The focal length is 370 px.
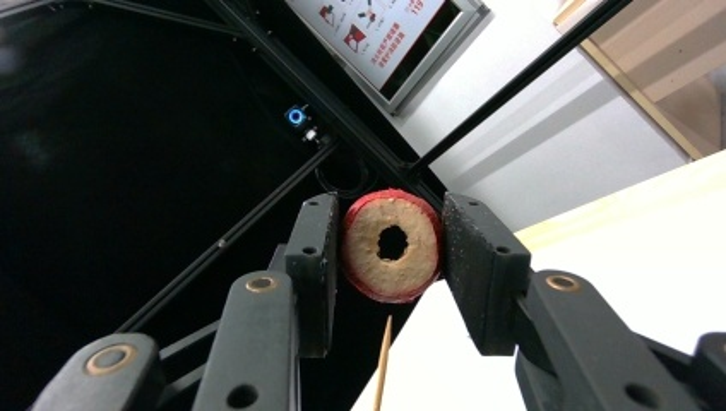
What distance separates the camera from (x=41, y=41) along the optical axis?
1283 mm

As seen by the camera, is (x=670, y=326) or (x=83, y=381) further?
(x=670, y=326)

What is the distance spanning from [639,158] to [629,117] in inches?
6.57

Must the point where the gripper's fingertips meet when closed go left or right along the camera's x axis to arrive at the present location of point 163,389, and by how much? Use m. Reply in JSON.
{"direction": "left", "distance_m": 0.040}

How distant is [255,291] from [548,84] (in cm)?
156.8

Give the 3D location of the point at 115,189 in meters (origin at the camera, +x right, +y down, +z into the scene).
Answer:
(-0.849, -0.054, 1.272)

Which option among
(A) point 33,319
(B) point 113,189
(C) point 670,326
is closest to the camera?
(C) point 670,326

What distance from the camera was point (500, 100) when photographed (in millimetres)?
1180

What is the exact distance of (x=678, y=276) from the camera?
10.66 inches

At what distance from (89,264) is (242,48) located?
1043 millimetres

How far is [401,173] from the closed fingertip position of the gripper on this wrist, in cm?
156.4

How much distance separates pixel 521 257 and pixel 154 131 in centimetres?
156.1

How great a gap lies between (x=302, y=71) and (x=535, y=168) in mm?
1097

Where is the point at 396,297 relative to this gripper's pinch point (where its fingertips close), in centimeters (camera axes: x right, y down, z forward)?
(0.1, 1.9, -0.8)

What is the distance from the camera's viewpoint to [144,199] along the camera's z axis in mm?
1304

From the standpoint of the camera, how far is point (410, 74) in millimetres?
1661

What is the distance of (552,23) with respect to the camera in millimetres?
1229

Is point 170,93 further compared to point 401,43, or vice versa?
point 401,43

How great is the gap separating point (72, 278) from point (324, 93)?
113.4 centimetres

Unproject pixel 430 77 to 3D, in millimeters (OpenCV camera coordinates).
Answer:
(300, -557, 1627)

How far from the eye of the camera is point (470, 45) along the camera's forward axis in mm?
1436

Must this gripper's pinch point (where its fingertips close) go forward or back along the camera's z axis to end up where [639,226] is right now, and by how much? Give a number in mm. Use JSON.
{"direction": "forward", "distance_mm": 233}

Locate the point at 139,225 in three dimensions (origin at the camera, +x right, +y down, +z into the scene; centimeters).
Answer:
(-76.7, 7.0, 127.5)

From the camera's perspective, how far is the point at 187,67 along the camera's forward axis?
1499 millimetres

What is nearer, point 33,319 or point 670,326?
point 670,326

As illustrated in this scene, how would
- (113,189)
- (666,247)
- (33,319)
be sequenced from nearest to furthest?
(666,247) < (33,319) < (113,189)

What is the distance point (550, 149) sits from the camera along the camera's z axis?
4.999 ft
